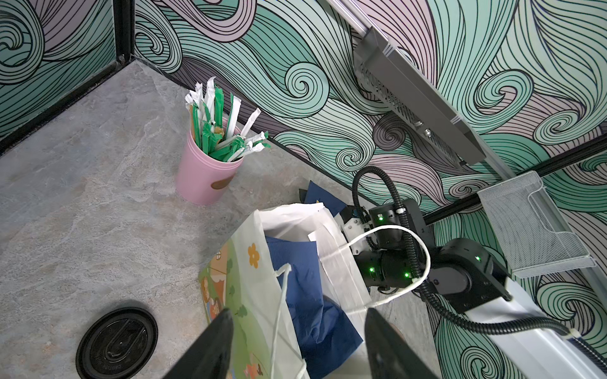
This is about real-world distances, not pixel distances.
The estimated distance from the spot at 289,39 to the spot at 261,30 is 3 in.
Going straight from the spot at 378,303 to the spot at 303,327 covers 4 in.
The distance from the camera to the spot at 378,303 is 12 in.
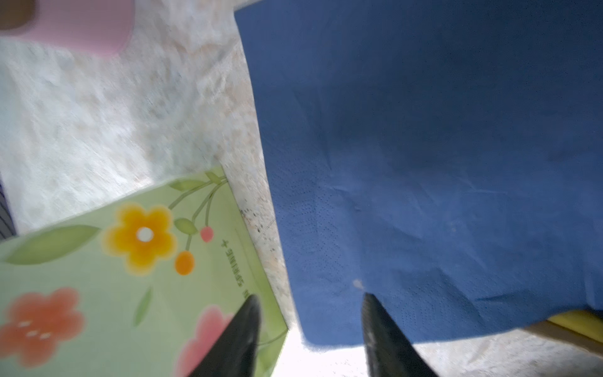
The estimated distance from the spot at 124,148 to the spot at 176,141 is 3 in.
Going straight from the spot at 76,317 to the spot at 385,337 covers 6 in.
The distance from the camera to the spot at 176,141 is 9 in.
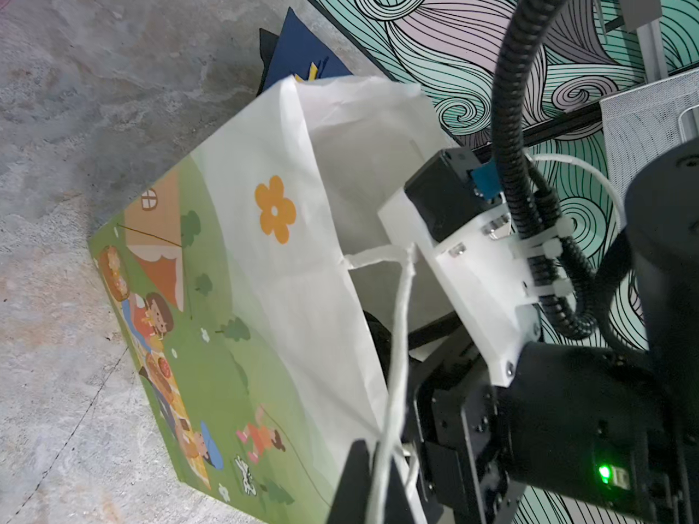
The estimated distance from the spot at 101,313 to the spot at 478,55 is 28 in.
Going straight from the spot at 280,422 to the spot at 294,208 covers 4 in.
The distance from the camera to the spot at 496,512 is 6 in.
